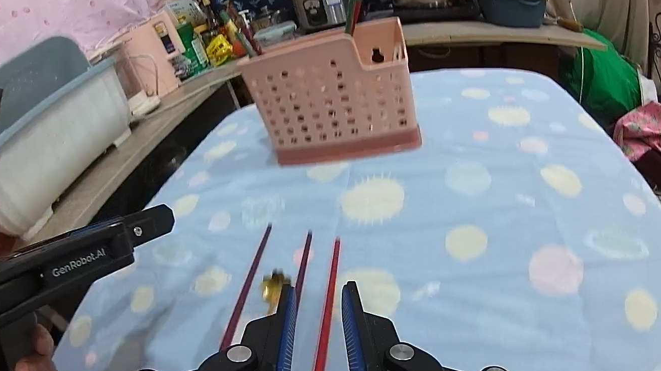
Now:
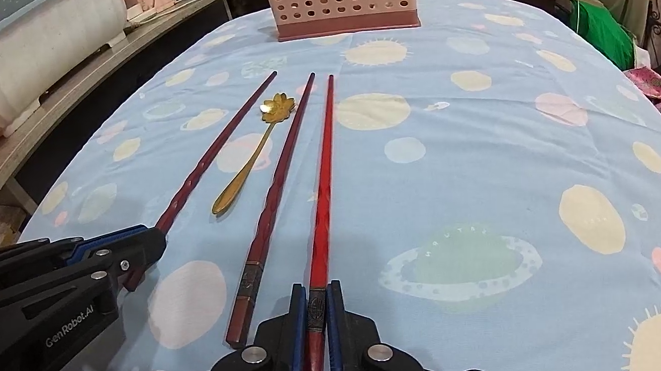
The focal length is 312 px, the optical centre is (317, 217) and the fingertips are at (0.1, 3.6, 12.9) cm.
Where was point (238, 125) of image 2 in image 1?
[243, 307]
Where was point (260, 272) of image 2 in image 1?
out of view
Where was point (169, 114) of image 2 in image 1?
[177, 263]
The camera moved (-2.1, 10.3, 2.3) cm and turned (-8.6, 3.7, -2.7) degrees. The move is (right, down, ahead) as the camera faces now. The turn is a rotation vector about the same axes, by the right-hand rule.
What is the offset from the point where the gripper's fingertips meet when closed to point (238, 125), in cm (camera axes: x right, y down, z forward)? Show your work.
In image 1: (243, 307)
Lens distortion: too large to triangulate
Depth by eye ≈ 23.5 cm
Right of the camera ≈ -6.3 cm
Down from the camera ≈ -7.3 cm
Offset = (right, down, depth) - fingertips = (-6.3, -7.3, 23.5) - (0.1, 3.6, 12.9) = (-6.4, -10.9, 10.6) cm
Between the fingers? no
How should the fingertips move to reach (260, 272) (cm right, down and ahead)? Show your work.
In image 1: out of view, so can't triangulate
Depth by eye ≈ 14.1 cm
Right of the camera = (x - centre x) · depth / focal length = (260 - 317) · 14.1 / 312 = -2.6 cm
Down from the camera = (y - centre y) · depth / focal length = (272 - 217) · 14.1 / 312 = 2.5 cm
Offset = (right, down, depth) - fingertips = (-2.6, 2.5, 14.1) - (0.1, 3.6, 12.9) = (-2.7, -1.1, 1.2) cm
Between the fingers? maybe
